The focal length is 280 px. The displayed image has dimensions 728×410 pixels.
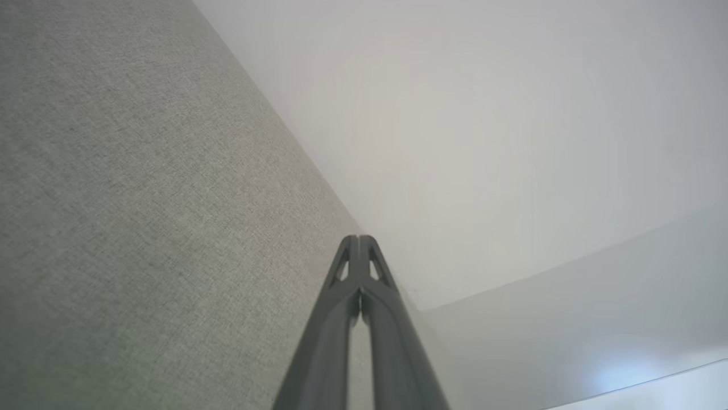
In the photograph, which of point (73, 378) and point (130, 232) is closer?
point (73, 378)

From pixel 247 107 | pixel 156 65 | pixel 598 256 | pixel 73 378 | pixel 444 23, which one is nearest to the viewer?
pixel 73 378

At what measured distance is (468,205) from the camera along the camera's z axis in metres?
0.66

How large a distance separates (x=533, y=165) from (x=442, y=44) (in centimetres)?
31.8

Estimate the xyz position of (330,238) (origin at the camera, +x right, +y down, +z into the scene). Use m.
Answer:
(-0.041, 0.053, 0.335)

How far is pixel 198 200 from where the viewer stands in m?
0.20

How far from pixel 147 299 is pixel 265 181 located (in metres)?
0.15

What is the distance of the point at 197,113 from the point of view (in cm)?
24.7

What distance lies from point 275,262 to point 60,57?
20.1cm

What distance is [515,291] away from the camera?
799mm

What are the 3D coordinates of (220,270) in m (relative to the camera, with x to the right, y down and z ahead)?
(-0.100, 0.053, 0.190)

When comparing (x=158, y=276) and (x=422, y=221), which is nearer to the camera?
(x=158, y=276)

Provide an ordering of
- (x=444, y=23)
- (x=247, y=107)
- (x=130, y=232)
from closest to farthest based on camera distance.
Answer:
1. (x=130, y=232)
2. (x=247, y=107)
3. (x=444, y=23)

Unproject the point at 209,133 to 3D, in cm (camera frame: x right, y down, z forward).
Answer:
(-13.9, -5.5, 24.7)

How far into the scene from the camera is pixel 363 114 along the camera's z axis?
22.42 inches

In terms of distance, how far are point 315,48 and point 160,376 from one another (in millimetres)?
525

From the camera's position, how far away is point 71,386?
10.7 centimetres

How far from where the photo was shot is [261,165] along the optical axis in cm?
29.0

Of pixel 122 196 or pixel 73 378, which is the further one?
pixel 122 196

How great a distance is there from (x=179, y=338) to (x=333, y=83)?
0.50 meters

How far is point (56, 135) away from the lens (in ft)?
0.47

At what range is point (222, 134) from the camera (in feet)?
0.86

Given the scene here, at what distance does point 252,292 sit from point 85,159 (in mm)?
132
